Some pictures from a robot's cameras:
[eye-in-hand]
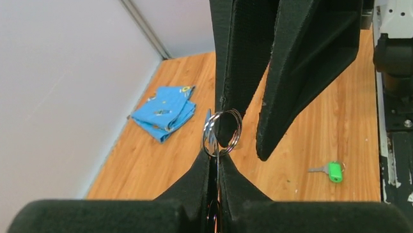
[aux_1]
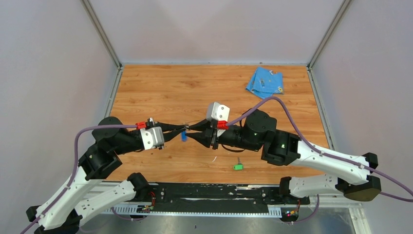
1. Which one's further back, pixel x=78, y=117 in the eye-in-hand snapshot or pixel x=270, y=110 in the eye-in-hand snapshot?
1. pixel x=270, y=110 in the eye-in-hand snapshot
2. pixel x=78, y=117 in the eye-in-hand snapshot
2
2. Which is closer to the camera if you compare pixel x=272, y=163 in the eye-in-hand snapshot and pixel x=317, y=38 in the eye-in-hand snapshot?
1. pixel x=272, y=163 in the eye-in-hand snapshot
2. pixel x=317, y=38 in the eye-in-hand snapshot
2
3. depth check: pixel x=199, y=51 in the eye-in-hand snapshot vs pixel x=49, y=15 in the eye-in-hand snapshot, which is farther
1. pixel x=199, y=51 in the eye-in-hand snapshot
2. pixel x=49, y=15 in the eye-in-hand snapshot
1
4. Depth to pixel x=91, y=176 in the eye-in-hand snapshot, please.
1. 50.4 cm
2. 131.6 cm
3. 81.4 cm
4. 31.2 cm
3
